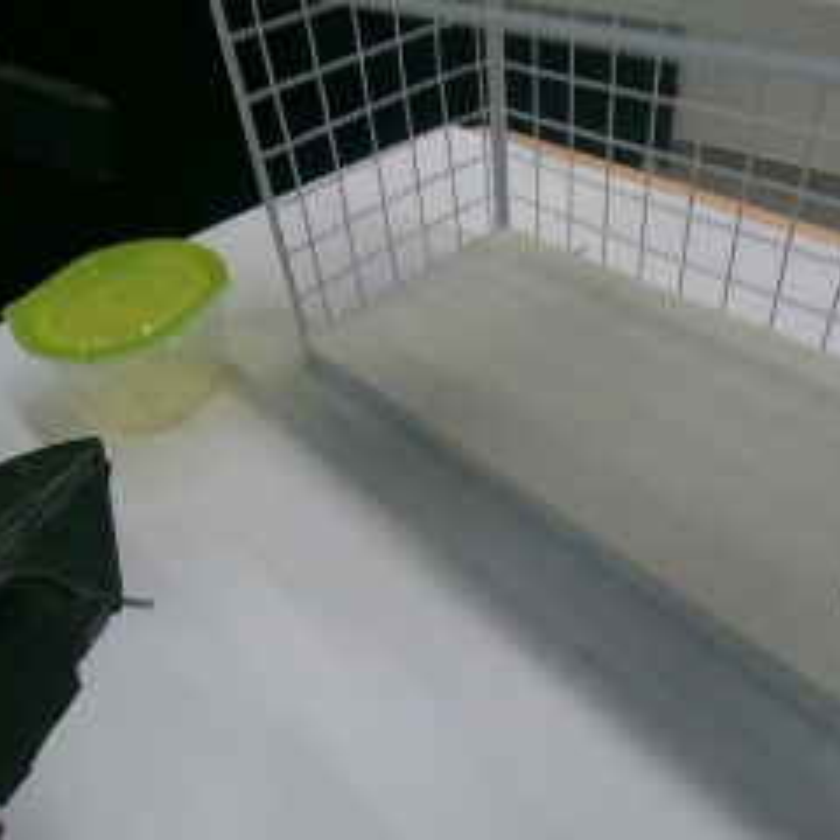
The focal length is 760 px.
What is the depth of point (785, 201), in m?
1.698
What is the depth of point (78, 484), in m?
0.078
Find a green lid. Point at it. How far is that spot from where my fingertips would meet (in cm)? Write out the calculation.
Where the fingertips would meet: at (479, 463), depth: about 11.2 cm
Green lid: at (124, 299), depth: about 37.8 cm
Ahead = object depth - fingertip depth = 37.8 - 11.2 = 26.6 cm
Right of the fingertips: about -15.5 cm
Down from the fingertips: about -6.6 cm
Distance = sqrt(ahead^2 + right^2 + down^2) = sqrt(26.6^2 + (-15.5)^2 + (-6.6)^2) = 31.5 cm
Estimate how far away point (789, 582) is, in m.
0.260
